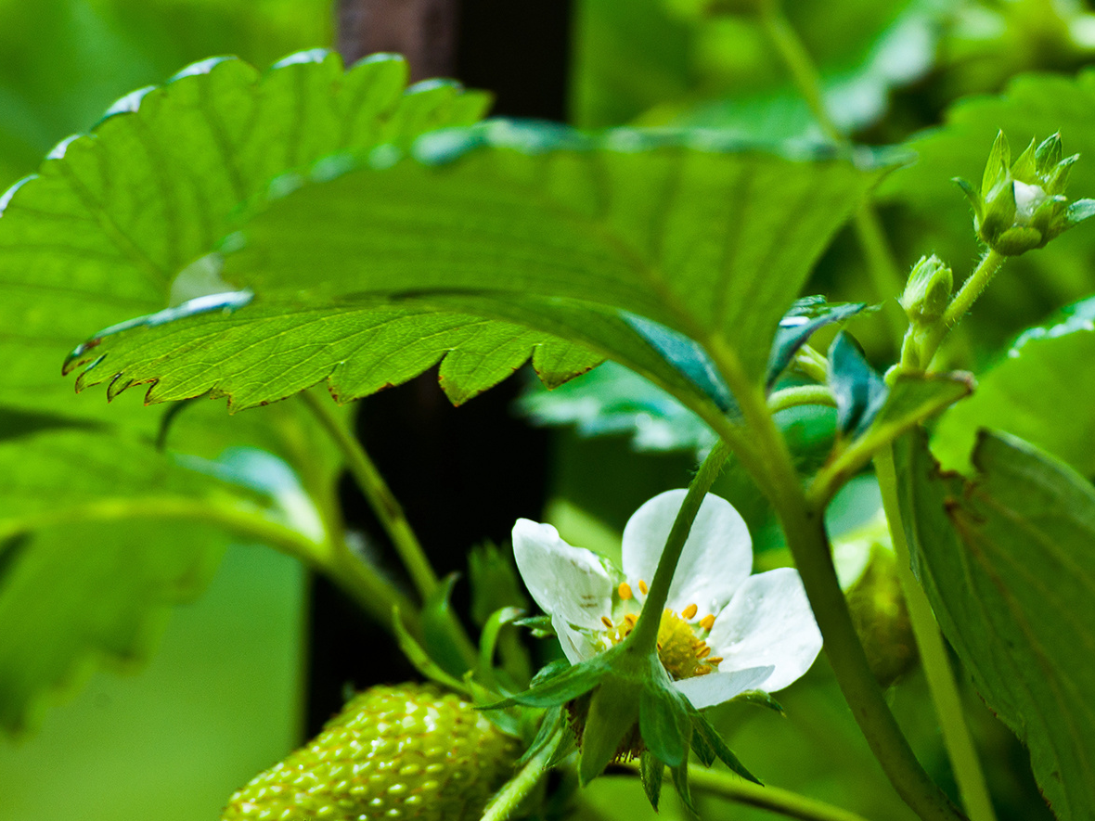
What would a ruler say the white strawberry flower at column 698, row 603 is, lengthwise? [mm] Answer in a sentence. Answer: I'd say 28 millimeters.
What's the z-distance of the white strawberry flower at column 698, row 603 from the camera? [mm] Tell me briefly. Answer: Around 142 millimeters.
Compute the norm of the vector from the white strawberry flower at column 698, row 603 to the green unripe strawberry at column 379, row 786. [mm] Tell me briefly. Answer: Estimated: 31 millimeters.
